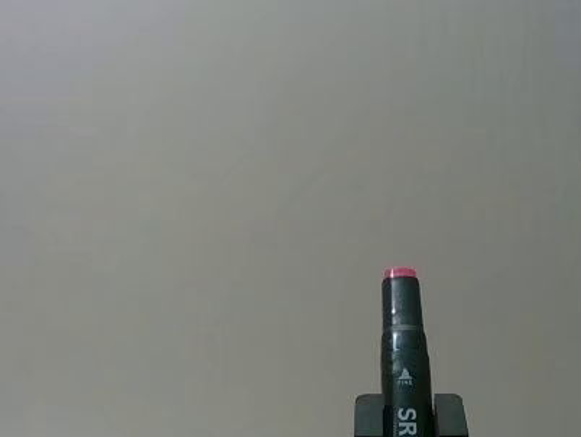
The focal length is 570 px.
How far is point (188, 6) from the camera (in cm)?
40.0
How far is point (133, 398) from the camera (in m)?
0.47
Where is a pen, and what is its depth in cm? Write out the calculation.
Position in the image: (402, 362)
Edges: (383, 398), (430, 396)
Size in the image = √((430 − 383)² + (398 − 396)²) = 47 px
True size ≈ 1.4 cm
Depth = focal length × true size ÷ size in the image = 570 × 1.4 ÷ 47 = 17.0 cm
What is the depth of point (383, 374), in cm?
17.1
